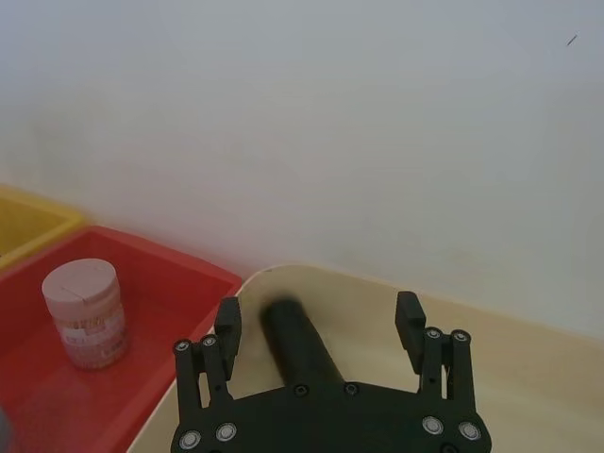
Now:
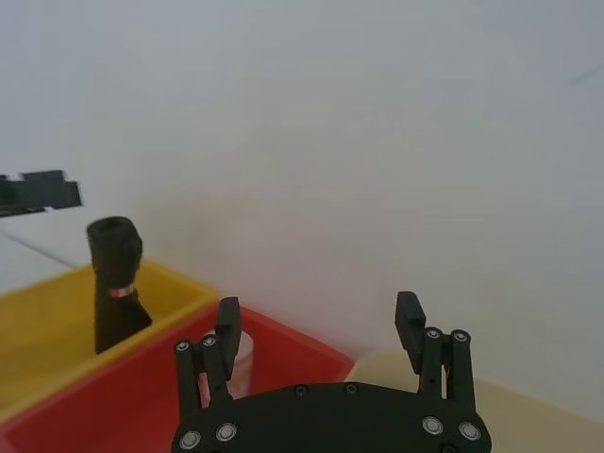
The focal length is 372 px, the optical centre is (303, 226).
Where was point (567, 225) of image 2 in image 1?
[477, 96]
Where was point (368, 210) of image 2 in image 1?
[243, 96]
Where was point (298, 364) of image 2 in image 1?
[185, 289]
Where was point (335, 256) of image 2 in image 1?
[214, 158]
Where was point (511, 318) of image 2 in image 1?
[416, 215]
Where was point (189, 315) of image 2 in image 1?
[41, 247]
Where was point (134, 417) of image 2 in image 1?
out of view
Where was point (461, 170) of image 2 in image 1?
[349, 28]
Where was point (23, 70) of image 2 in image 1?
out of view
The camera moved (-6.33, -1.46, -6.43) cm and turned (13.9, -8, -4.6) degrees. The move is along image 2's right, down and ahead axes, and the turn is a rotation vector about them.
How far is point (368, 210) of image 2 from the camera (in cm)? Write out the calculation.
Same point in image 1: (243, 96)
Lens distortion: small
Corrected for the turn = (243, 96) rotated by (-13.9, 8, 4.6) degrees = (304, 190)
Shift in x = 304 - 368 = -64 px
Pixels from centre = 304 - 303 = 1 px
Depth = (focal length · move right - pixels from centre · move ahead) / shift = (372 · (-6.33) - 1 · (-6.43)) / (-64) = (-2354.76 - (-6.43)) / (-64) = -2348.33 / (-64) = 36.7 cm
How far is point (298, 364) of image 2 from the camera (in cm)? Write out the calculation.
Same point in image 1: (185, 289)
Lens distortion: small
Corrected for the turn = (185, 289) rotated by (-13.9, 8, 4.6) degrees = (226, 375)
Shift in x = 226 - 298 = -72 px
Pixels from centre = 226 - 303 = -77 px
Depth = (focal length · move right - pixels from centre · move ahead) / shift = (372 · (-6.33) - (-77) · (-6.43)) / (-72) = (-2354.76 - 495.11) / (-72) = -2849.87 / (-72) = 39.6 cm
